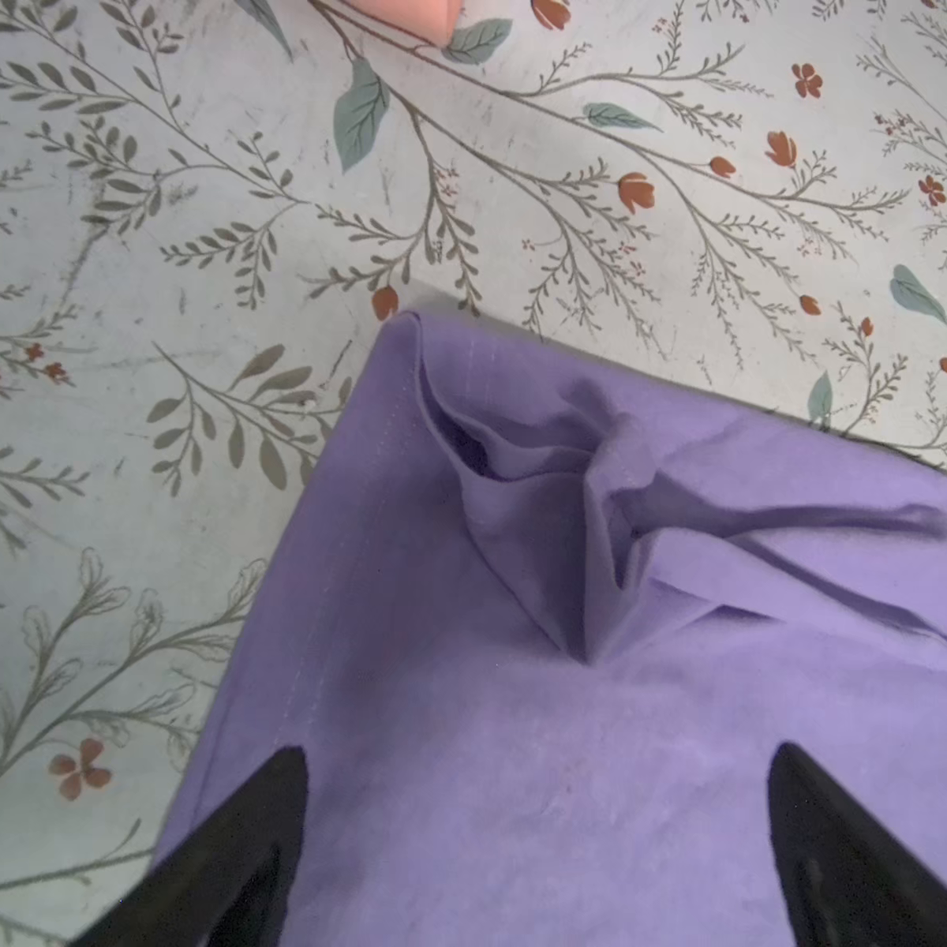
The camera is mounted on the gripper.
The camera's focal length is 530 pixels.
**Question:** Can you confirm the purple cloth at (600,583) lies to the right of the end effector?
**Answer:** Yep

